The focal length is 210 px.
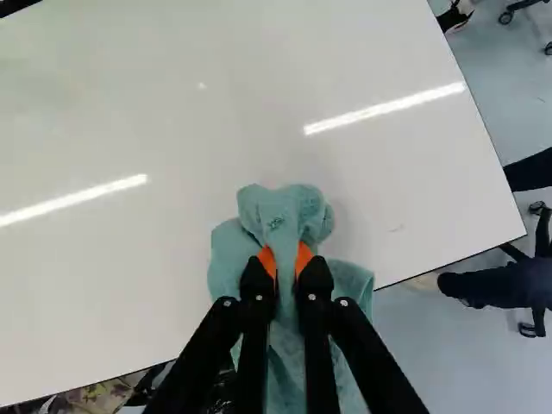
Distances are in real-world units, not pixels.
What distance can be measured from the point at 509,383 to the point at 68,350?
1793 millimetres

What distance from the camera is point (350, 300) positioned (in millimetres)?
125

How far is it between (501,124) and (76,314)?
186.3 centimetres

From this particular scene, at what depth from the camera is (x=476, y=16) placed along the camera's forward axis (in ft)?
3.88

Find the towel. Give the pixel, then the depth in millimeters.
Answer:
[281,216], 144 millimeters

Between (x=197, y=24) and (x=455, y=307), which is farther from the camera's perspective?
(x=455, y=307)

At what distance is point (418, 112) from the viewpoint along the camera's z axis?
0.30 m

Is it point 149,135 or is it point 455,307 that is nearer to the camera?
point 149,135

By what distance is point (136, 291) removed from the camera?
269 mm

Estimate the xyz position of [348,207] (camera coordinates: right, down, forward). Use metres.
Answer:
(0.089, -0.011, 0.286)

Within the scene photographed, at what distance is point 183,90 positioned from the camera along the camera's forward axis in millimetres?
294

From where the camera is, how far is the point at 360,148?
0.29m

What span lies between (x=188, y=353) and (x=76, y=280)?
0.938 ft

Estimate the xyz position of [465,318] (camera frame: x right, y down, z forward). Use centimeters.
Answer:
(92.9, 52.9, 103.7)

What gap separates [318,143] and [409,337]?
3.871 feet

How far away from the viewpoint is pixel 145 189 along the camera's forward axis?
0.28 metres

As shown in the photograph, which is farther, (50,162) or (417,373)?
(417,373)

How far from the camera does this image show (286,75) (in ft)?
0.98
